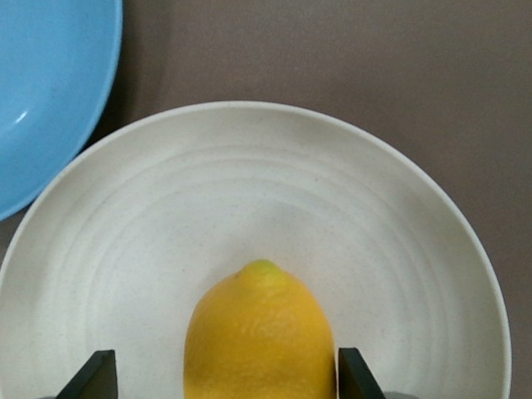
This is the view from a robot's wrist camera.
Compared with the lemon at (260, 359), which side is the cream plate at (411, 234) on in the image, left or right?
right
Up or down: which image direction moves the gripper toward the cream plate at (411, 234)?
up
relative to the cream plate at (411, 234), is the lemon at (260, 359) down or up in the photo
down
